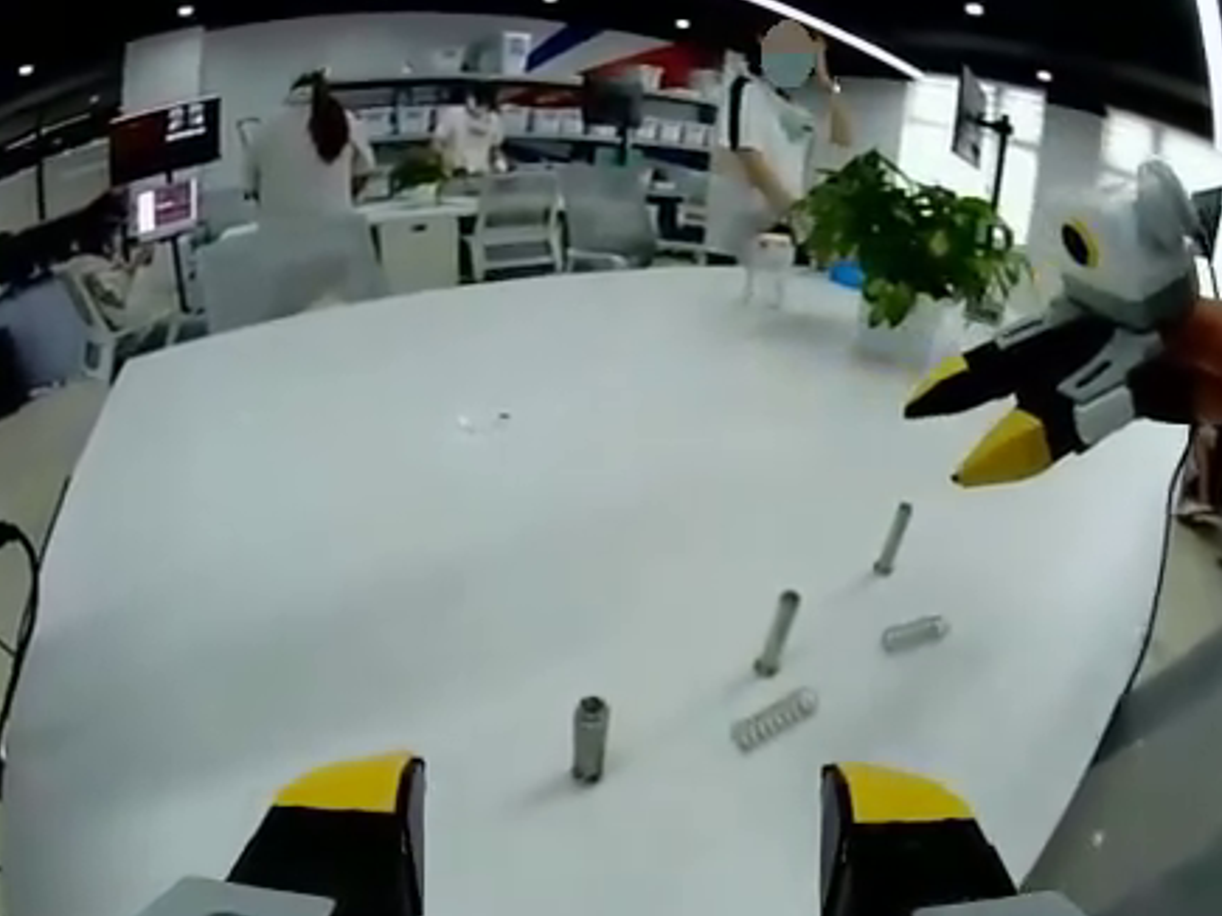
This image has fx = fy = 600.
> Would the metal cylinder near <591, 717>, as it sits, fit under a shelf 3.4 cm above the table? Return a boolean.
false
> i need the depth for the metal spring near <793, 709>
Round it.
31 cm
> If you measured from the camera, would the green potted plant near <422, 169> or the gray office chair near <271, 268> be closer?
the gray office chair
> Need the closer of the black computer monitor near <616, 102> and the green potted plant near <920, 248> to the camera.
the green potted plant
